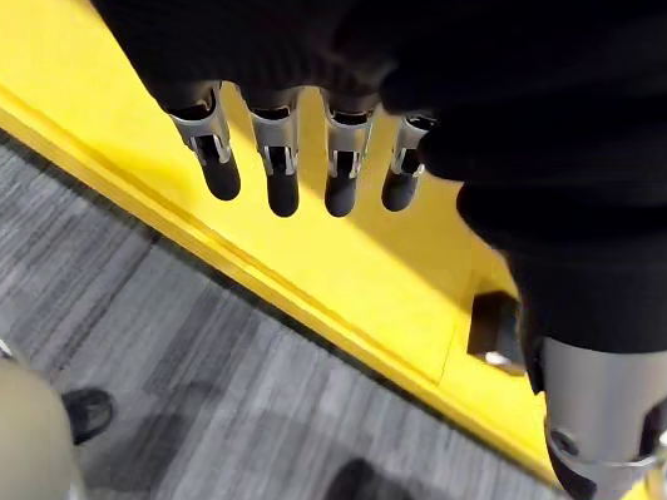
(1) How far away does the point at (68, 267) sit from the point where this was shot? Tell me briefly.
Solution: Depth: 54.1 centimetres.
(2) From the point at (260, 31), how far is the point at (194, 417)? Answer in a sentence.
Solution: The distance is about 59.3 centimetres.
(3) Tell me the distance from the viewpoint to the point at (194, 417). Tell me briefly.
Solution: Somewhere near 55.8 centimetres.
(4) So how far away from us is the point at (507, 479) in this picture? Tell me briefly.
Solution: Around 79.1 centimetres.
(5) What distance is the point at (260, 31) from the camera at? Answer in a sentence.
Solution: That's 7.0 centimetres.
